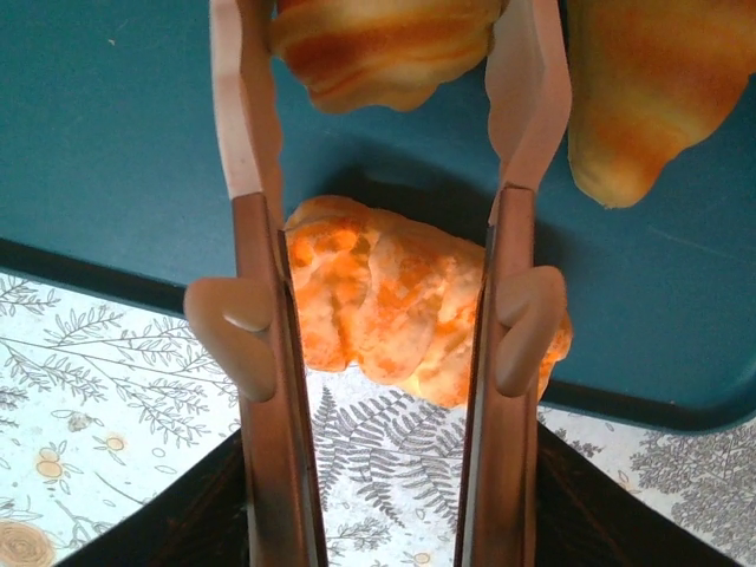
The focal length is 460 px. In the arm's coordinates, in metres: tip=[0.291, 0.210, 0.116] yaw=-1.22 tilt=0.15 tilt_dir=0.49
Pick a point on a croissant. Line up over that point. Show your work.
Croissant: pixel (386, 286)
Going straight down, the gripper lands at: (390, 333)
Error right in the image ≈ 0.000 m
Error up in the image ≈ 0.016 m
Image right, in the arm's axes = (cos(yaw), sin(yaw)) = (cos(-1.22), sin(-1.22)) = (0.344, -0.939)
Image up, in the arm's axes = (-sin(yaw), cos(yaw)) = (0.939, 0.344)
Move = error right × image right + error up × image up = 0.000 × (0.344, -0.939) + 0.016 × (0.939, 0.344) = (0.015, 0.006) m
Goal = tip + move = (0.291, 0.210) + (0.015, 0.006) = (0.306, 0.216) m
Distance to move = √(0.015² + 0.006²) = 0.016 m
Lined up already (within 0.02 m)? 0.016 < 0.02, so yes
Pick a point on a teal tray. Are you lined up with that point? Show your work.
Teal tray: pixel (113, 206)
Going straight down, the gripper lands at: (390, 333)
Error right in the image ≈ -0.110 m
Error up in the image ≈ 0.036 m
Image right, in the arm's axes = (cos(yaw), sin(yaw)) = (cos(-1.22), sin(-1.22)) = (0.344, -0.939)
Image up, in the arm's axes = (-sin(yaw), cos(yaw)) = (0.939, 0.344)
Move = error right × image right + error up × image up = -0.110 × (0.344, -0.939) + 0.036 × (0.939, 0.344) = (-0.004, 0.116) m
Goal = tip + move = (0.291, 0.210) + (-0.004, 0.116) = (0.287, 0.326) m
Distance to move = √((-0.004)² + 0.116²) = 0.116 m
Lined up (within 0.02 m)? 0.116 ≥ 0.02, so no
